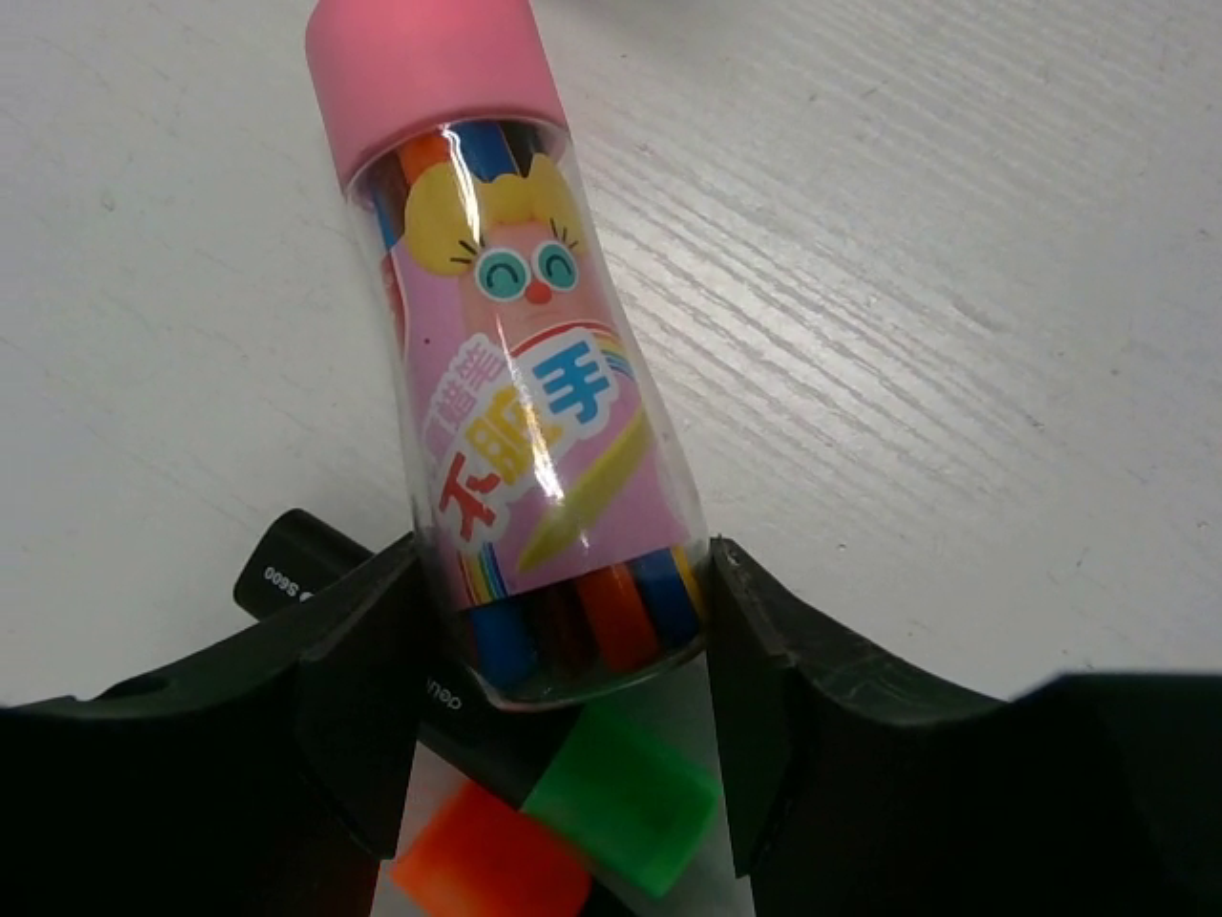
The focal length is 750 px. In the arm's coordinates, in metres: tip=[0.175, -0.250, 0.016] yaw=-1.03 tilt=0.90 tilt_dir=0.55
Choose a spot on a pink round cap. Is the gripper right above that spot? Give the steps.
Pink round cap: at (401, 67)
Spot straight below the gripper: (569, 550)
Offset right in the picture: about -0.024 m
Offset up in the picture: about 0.078 m
Picture right, in the arm's axes = (cos(yaw), sin(yaw)) = (cos(-1.03), sin(-1.03)) = (0.515, -0.857)
Picture up, in the arm's axes = (-sin(yaw), cos(yaw)) = (0.857, 0.515)
Move = offset right * picture right + offset up * picture up = -0.024 * (0.515, -0.857) + 0.078 * (0.857, 0.515) = (0.054, 0.061) m
Goal = tip + move = (0.175, -0.250) + (0.054, 0.061) = (0.229, -0.189) m
Length of the move = sqrt(0.054^2 + 0.061^2) = 0.081 m
Lined up (within 0.02 m)? 0.081 >= 0.02, so no
